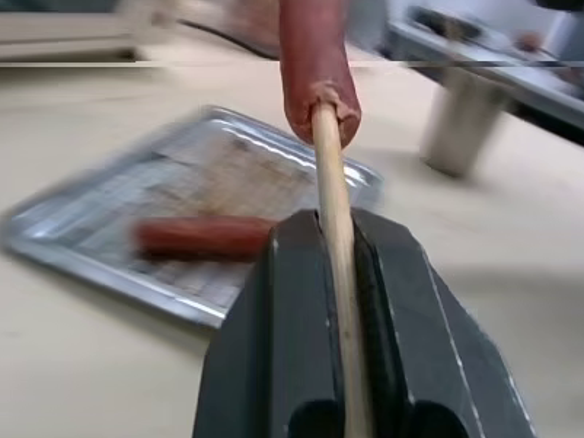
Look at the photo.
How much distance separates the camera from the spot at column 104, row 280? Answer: about 21.2 centimeters
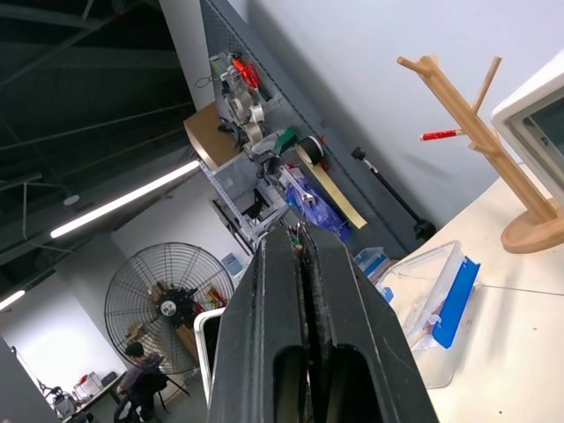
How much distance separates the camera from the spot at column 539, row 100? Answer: about 27.0 centimeters
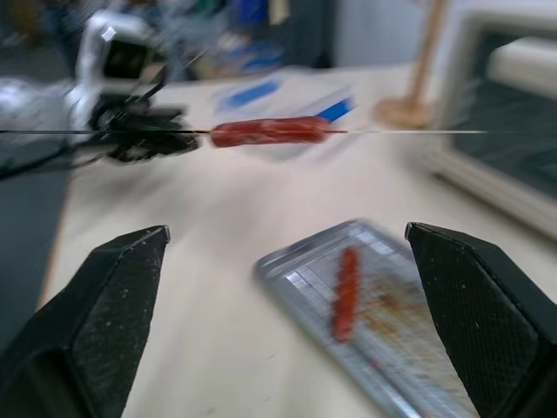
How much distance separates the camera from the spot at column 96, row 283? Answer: about 6.5 centimeters
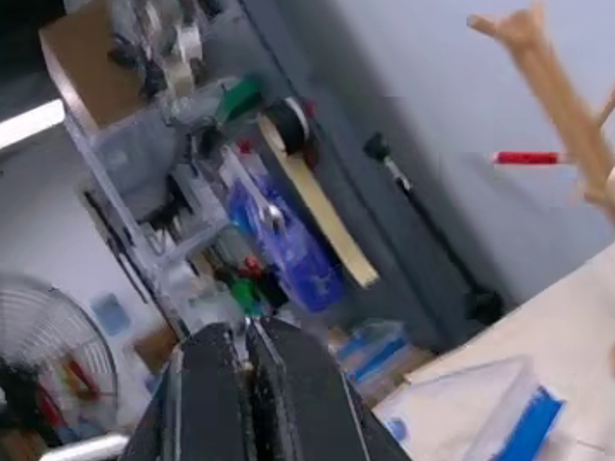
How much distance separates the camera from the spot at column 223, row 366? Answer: about 7.8 centimeters
